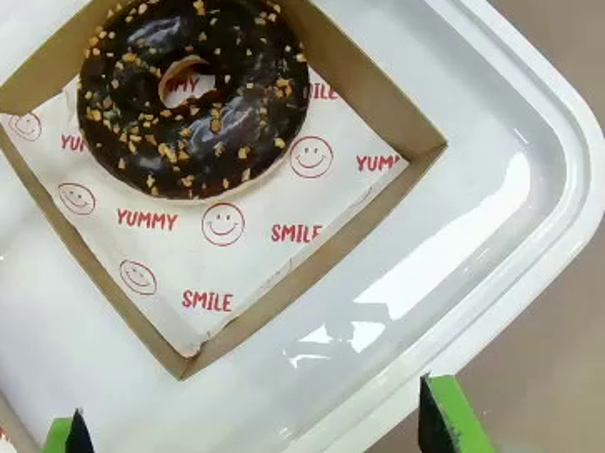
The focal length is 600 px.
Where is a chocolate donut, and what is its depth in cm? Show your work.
Position in the image: (202, 149)
Endpoints: (79, 89), (309, 89)
Size in pixels = 309 - 79 = 230 px
Physical size ≈ 8.9 cm
Depth = focal length * physical size / size in pixels = 600 * 8.9 / 230 = 23.2 cm
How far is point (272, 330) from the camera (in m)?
0.24
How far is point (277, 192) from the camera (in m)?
0.24
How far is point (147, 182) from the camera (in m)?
0.22
